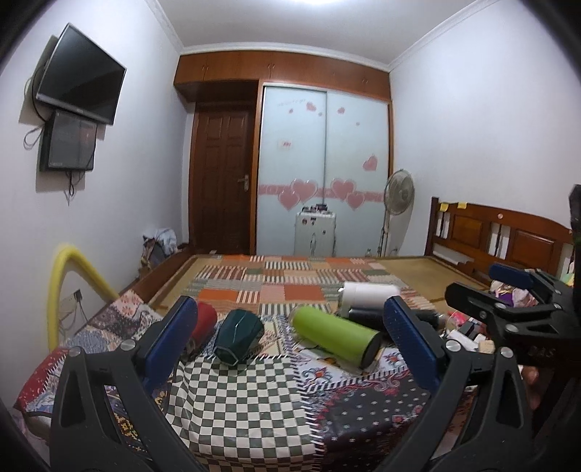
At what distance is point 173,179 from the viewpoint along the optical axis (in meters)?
2.392

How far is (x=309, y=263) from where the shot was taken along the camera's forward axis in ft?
4.715

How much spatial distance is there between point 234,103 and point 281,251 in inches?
80.69

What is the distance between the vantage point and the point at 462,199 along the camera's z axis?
128.1 centimetres

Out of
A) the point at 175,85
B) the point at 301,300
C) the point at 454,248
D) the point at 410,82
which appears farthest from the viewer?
the point at 175,85

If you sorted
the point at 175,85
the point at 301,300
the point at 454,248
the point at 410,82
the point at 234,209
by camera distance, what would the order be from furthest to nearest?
1. the point at 234,209
2. the point at 175,85
3. the point at 410,82
4. the point at 454,248
5. the point at 301,300

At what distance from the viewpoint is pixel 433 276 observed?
121.8 cm

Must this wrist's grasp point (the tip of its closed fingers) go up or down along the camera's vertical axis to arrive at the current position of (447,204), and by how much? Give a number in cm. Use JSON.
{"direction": "up", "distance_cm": 26.6}

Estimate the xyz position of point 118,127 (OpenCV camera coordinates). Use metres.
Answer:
(-1.246, -0.771, 1.110)

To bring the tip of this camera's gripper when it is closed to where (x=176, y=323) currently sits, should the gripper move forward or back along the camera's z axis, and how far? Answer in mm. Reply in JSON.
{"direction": "back", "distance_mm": 47}

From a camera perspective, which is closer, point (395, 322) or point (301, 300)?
point (395, 322)

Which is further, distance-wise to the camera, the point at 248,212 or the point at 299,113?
the point at 248,212

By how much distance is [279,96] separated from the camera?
206.8cm

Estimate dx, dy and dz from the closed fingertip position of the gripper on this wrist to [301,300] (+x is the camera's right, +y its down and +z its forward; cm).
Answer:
(4.8, 25.4, 81.4)

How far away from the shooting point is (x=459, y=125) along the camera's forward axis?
1.199 m

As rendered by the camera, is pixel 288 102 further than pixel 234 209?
No

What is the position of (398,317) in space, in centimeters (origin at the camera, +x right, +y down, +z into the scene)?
(5.1, 3.9, 9.2)

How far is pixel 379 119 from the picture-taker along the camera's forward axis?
2.201 m

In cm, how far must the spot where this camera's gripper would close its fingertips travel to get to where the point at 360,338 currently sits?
24.0

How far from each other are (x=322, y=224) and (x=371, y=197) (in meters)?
0.799

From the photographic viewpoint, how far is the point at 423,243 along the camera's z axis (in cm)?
179.9

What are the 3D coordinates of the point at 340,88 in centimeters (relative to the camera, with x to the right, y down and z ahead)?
(56.1, -163.5, 207.0)

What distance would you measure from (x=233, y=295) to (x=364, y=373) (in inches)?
29.51

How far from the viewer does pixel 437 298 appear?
0.916 metres

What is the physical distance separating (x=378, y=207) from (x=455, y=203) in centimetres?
108.8

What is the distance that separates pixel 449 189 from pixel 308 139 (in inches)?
57.95

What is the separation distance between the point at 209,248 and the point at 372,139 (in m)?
2.462
